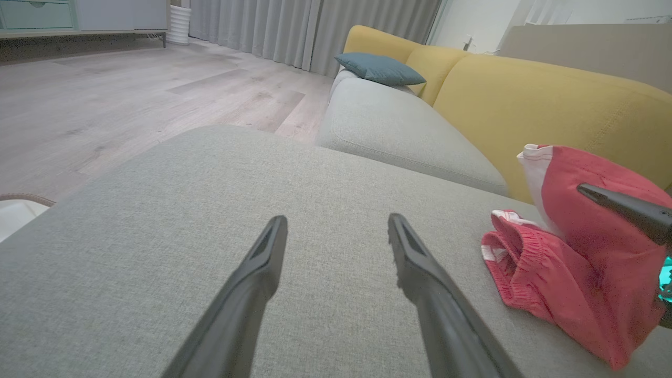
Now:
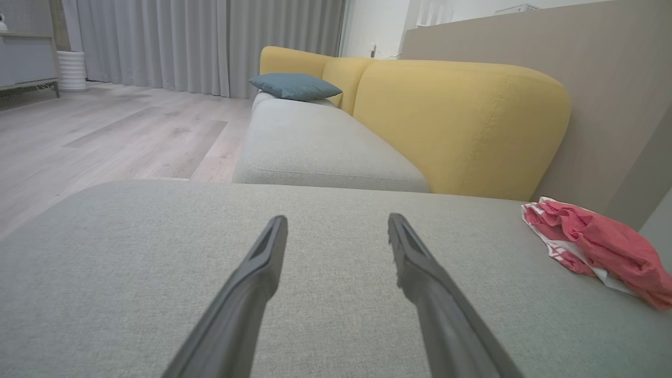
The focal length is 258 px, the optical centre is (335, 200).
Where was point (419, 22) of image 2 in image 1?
[528, 19]
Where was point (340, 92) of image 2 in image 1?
[424, 82]
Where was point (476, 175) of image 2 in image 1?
hidden
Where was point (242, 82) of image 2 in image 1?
[323, 58]
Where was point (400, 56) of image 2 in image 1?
[498, 53]
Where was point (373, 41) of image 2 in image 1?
[469, 33]
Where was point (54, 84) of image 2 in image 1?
[163, 35]
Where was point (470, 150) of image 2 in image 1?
hidden
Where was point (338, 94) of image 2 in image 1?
[421, 83]
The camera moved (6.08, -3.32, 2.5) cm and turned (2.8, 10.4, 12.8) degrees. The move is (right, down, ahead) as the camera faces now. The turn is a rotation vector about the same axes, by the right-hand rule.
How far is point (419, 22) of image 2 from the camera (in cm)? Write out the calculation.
Match in image 1: (528, 19)
Lens distortion: too large to triangulate
Depth by eye ≈ 169.2 cm
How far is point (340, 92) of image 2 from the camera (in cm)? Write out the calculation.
Match in image 1: (424, 82)
Lens distortion: small
With the camera's turn undone = (424, 82) rotated by (-2.8, -10.4, -12.8) degrees = (348, 90)
Parallax in x = 348 − 340 = 8 px, too small to triangulate
Depth by eye ≈ 182.7 cm
